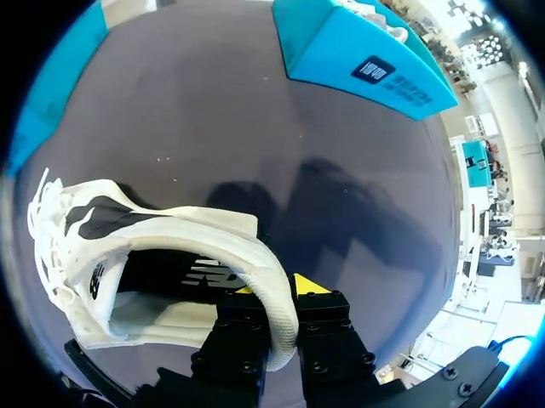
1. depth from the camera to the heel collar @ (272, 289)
7.5 centimeters
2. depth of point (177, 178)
16.3 centimeters
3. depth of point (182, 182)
16.5 centimeters
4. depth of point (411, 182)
29.0 centimeters
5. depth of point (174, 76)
15.7 centimeters
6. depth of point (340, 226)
22.5 centimeters
